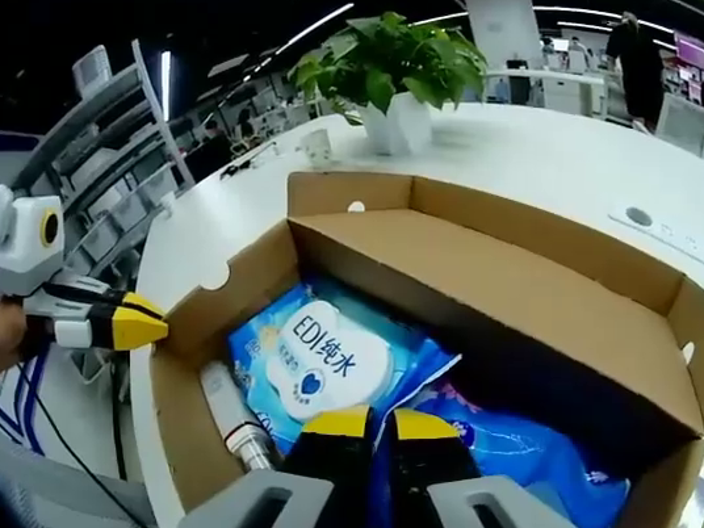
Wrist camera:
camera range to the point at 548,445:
2.9 inches
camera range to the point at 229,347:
8.4 inches
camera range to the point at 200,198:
35.6 inches
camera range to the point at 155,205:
66.1 inches
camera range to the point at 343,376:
5.8 inches
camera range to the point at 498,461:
3.1 inches
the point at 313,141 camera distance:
23.2 inches
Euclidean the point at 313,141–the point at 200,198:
22.4 inches
